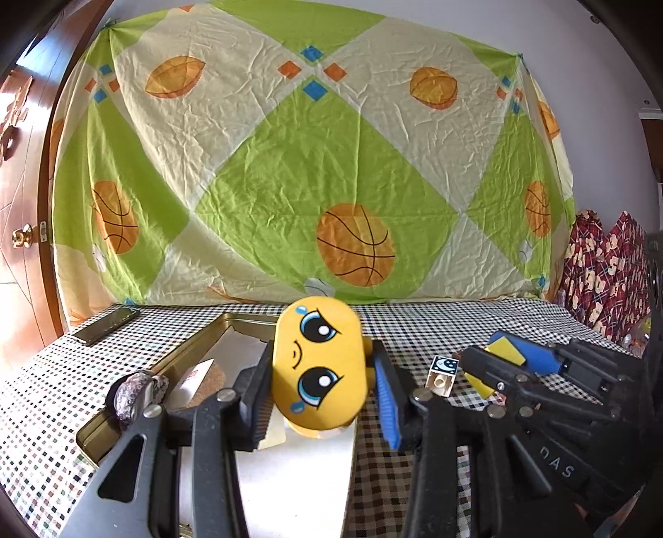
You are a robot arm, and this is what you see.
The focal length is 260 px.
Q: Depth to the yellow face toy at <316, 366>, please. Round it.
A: It's 4 inches away.
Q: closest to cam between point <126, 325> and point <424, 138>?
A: Pretty sure it's point <126, 325>.
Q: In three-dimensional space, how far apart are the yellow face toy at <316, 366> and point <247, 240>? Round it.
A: Estimated: 16 inches.
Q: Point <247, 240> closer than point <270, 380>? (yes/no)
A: no
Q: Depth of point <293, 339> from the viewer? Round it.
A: The depth is 4 inches.
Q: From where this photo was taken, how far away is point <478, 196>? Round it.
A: 18 inches, roughly.
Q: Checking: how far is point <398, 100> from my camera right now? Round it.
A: The depth is 16 inches.
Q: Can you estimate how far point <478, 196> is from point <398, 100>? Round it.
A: Roughly 11 inches in a straight line.
